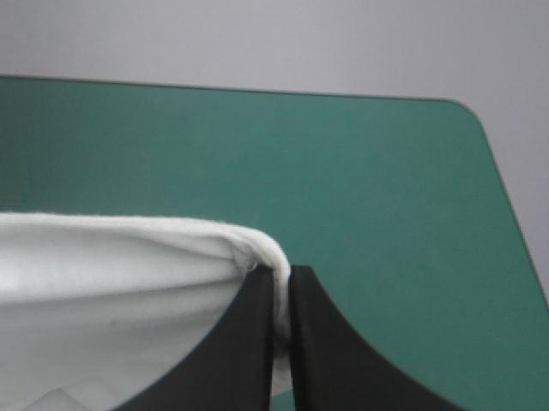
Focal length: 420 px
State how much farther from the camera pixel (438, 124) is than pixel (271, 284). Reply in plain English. 283 millimetres more distance.
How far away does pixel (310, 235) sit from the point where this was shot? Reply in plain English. It's 310 millimetres away.
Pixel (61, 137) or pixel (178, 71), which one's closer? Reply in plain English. Pixel (61, 137) is nearer the lens.
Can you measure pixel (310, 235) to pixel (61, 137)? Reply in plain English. The distance is about 187 millimetres.
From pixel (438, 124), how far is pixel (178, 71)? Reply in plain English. The distance is about 235 millimetres.
